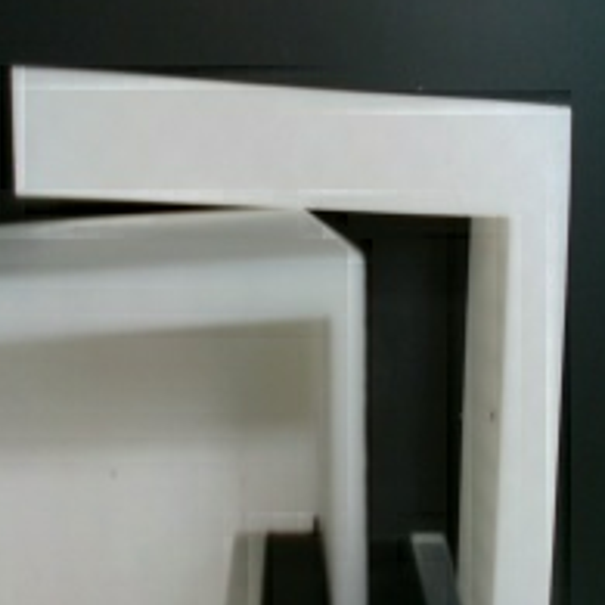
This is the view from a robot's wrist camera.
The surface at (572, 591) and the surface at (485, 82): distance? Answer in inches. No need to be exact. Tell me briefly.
The distance separating the surface at (572, 591) and the surface at (485, 82) is roughly 5in.
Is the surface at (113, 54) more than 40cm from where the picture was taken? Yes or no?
No
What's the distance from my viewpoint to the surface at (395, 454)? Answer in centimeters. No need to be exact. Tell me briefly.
Looking through the camera, the surface at (395, 454) is about 19cm away.
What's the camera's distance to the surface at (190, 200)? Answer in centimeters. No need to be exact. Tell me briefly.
The z-distance from the camera to the surface at (190, 200) is 15cm.
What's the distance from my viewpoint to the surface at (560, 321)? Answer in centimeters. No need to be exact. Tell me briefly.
The camera sees the surface at (560, 321) at a depth of 16cm.
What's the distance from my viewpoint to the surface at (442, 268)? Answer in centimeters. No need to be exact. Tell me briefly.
The camera sees the surface at (442, 268) at a depth of 18cm.
